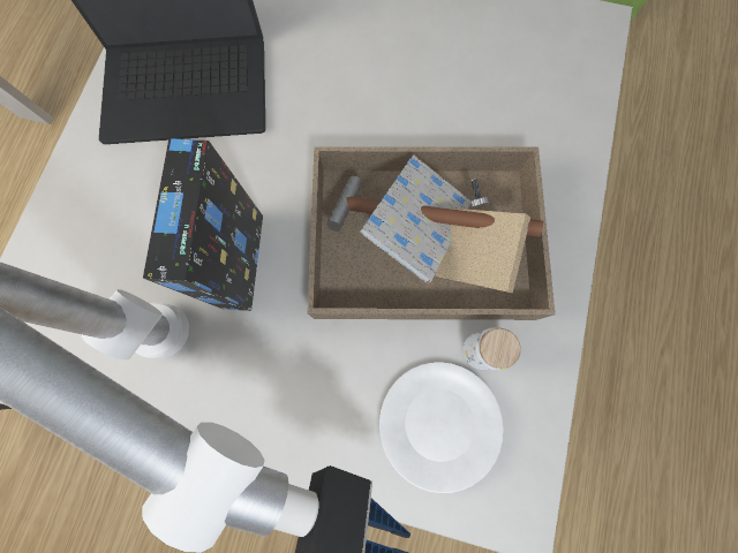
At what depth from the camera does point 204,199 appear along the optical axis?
502 millimetres

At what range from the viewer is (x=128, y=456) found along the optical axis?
32.7cm

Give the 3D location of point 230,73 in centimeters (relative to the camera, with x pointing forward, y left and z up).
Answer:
(81.5, 28.6, 41.9)

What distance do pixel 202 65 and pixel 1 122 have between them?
1495mm

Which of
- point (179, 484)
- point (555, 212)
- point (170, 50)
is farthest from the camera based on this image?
point (170, 50)

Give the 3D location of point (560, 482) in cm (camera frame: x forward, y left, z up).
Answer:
(65.0, -31.6, -33.8)

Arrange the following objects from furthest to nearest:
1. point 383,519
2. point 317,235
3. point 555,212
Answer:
point 555,212 → point 317,235 → point 383,519

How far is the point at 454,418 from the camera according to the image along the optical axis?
0.669 m

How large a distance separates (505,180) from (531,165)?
61 millimetres

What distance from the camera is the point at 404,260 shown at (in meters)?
0.598

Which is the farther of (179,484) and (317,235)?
(317,235)

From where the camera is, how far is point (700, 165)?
1606 millimetres

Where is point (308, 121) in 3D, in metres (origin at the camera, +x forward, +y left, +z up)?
(0.803, 0.123, 0.315)

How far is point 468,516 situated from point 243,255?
564 millimetres

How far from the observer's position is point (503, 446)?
663mm

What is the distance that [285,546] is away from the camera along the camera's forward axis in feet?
4.297

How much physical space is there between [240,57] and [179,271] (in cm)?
57.7

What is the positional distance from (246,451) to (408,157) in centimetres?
55.2

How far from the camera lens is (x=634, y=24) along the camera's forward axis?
5.777 ft

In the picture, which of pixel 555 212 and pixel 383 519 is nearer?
pixel 383 519

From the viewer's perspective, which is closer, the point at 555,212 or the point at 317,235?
the point at 317,235

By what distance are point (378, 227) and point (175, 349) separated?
0.413 m

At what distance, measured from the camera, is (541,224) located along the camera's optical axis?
58.6 cm
